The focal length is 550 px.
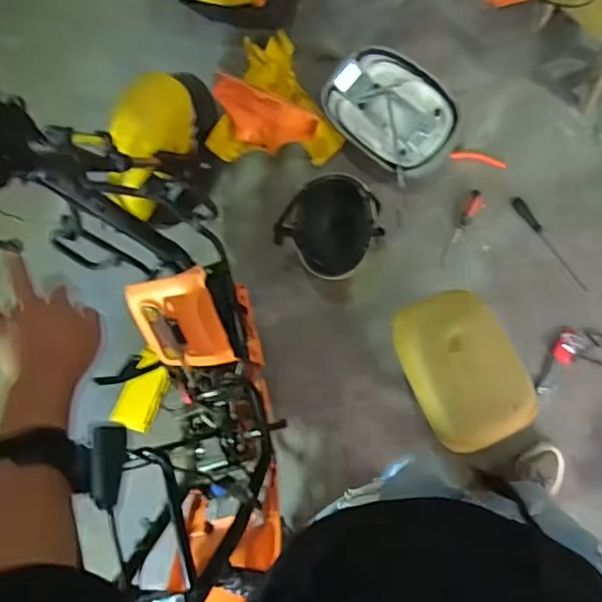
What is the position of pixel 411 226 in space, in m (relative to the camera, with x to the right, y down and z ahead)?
(0.313, -0.202, 1.490)

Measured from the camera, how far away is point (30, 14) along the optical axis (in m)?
1.974

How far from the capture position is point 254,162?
5.129ft

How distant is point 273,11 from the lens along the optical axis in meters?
1.597

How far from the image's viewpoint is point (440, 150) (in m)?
1.441

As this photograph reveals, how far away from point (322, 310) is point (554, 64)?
0.914m

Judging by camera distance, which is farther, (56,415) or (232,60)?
(232,60)

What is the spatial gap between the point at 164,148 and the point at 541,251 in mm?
937

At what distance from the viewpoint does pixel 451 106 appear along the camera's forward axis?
55.37 inches

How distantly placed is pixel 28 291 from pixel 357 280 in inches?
34.57

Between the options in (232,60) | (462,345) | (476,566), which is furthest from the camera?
(232,60)

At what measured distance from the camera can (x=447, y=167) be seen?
145.2cm

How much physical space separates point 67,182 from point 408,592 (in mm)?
919

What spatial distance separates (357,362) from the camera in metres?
1.396

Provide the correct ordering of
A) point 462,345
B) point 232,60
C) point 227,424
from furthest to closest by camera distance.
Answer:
point 232,60, point 227,424, point 462,345

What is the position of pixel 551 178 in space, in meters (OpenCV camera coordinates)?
(0.666, -0.323, 1.384)

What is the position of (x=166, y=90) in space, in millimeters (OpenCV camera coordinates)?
(-274, -450, 1270)

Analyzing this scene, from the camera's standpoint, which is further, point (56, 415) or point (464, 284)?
point (464, 284)

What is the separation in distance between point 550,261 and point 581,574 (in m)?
0.983

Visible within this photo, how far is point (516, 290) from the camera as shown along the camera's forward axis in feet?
4.403

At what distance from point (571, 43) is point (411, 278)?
2.508 ft

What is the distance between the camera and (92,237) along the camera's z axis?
4.070ft

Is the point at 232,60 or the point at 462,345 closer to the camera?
the point at 462,345
